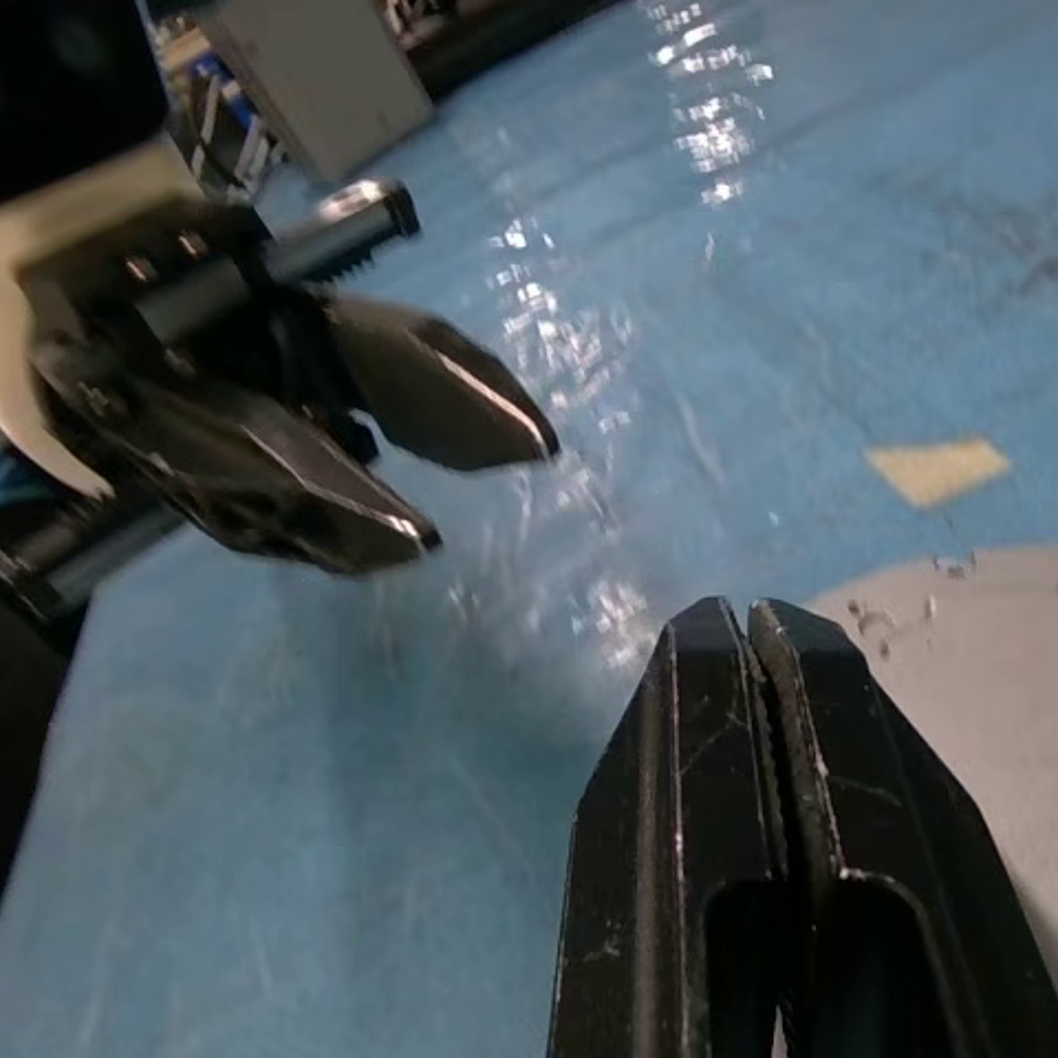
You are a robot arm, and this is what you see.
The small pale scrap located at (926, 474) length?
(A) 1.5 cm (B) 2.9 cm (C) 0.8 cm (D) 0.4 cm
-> B
